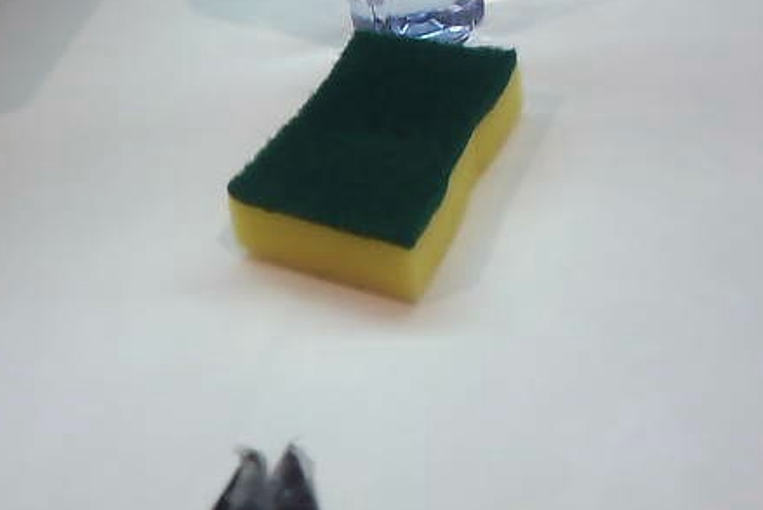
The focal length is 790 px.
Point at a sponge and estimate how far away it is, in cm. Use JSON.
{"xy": [353, 197], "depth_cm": 25.4}
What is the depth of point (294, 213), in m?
0.252
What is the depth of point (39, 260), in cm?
29.5
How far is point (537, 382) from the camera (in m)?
0.222
